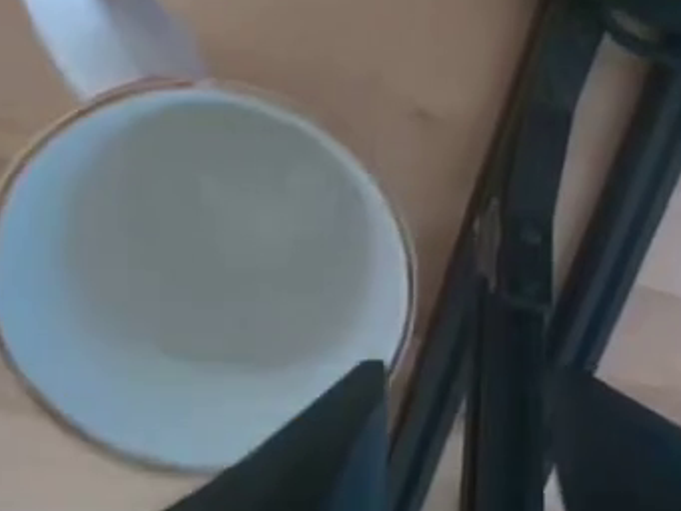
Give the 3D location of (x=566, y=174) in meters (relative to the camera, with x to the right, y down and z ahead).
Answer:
(0.083, -0.030, 0.231)

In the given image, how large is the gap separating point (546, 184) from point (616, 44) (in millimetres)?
59

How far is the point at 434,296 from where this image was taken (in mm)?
242

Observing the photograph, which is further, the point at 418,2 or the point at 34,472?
the point at 34,472

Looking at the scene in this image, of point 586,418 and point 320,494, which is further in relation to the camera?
point 586,418

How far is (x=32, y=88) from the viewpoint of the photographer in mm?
219

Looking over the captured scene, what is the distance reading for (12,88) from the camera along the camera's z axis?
21.9 cm

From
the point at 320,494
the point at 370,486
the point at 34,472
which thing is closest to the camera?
the point at 320,494

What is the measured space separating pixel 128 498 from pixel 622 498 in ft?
0.790

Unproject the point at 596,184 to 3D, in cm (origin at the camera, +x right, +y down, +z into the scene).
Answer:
(9.5, -2.7, 23.4)

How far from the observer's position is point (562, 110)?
210 mm

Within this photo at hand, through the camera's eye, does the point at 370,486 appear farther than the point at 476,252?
No

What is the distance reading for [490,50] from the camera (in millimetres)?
216

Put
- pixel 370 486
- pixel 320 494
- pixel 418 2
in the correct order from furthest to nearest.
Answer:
1. pixel 418 2
2. pixel 370 486
3. pixel 320 494

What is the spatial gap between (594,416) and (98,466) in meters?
0.233

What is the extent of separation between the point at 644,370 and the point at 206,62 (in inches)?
8.13

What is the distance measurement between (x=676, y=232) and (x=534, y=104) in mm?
83

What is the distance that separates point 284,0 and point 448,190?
0.083 m

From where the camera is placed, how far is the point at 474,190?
0.231m

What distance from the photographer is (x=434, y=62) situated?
21.7 cm

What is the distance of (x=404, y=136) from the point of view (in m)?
0.224

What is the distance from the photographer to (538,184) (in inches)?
8.11

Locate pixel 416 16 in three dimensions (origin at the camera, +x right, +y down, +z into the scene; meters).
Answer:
(0.025, -0.078, 0.213)
